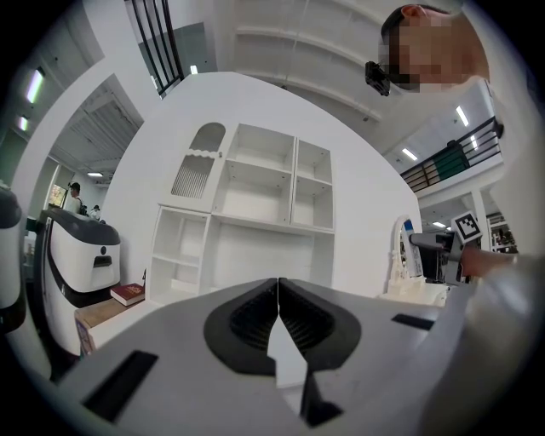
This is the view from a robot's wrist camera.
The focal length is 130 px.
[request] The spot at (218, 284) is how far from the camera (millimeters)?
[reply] Approximately 772 mm.
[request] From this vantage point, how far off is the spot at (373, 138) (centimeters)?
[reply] Somewhere near 400.1 cm.
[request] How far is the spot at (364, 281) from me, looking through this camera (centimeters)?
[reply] Around 94.7 cm.
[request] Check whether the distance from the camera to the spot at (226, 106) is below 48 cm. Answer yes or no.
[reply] no
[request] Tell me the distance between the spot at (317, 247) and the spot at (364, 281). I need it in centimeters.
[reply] About 60.9 cm.
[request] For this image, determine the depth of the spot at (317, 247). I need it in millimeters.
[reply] The depth is 894 mm.
